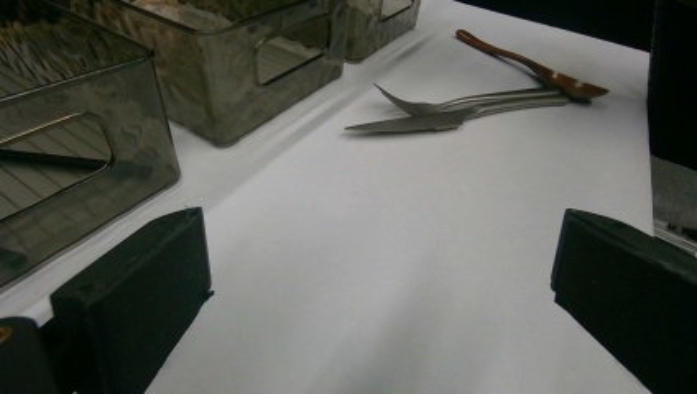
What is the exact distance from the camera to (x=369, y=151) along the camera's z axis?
0.833 ft

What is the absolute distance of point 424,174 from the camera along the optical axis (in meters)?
0.242

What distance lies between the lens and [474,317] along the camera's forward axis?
171mm

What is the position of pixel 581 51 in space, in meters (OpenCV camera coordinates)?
(0.291, -0.180, 0.438)

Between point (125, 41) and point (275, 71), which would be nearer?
point (125, 41)

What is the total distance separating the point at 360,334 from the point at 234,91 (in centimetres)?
16.2

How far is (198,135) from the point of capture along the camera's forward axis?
24.8cm

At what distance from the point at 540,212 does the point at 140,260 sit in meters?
0.230

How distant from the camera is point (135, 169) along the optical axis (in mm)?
186

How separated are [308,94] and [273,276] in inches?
6.73

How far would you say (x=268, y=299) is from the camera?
0.168 m

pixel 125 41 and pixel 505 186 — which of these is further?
pixel 505 186

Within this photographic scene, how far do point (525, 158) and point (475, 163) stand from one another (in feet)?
0.140

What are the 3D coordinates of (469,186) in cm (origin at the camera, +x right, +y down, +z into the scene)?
(8.2, -0.7, 23.8)

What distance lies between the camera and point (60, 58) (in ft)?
0.734

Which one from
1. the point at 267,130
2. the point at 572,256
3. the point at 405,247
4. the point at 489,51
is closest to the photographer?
the point at 572,256

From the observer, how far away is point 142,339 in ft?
0.202
